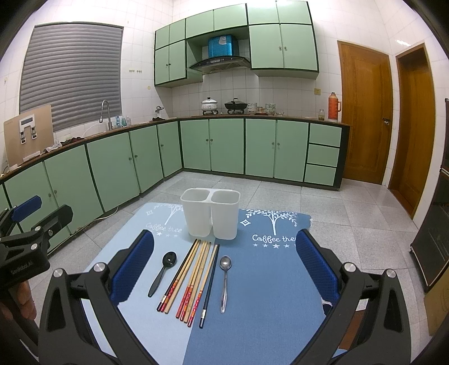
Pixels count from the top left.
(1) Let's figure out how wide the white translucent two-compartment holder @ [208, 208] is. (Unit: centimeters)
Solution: Around 14.3 centimeters, I'd say.
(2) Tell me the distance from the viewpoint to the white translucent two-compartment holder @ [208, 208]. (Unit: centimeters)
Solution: Its depth is about 43.2 centimeters.
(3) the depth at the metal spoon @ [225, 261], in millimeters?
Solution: Somewhere near 385 millimeters.
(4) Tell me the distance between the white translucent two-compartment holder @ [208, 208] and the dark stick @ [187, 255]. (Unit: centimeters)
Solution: 13.4 centimeters
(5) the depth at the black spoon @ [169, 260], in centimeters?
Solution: Approximately 37.9 centimeters.
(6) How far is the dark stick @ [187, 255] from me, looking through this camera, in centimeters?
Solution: Its depth is about 40.8 centimeters.
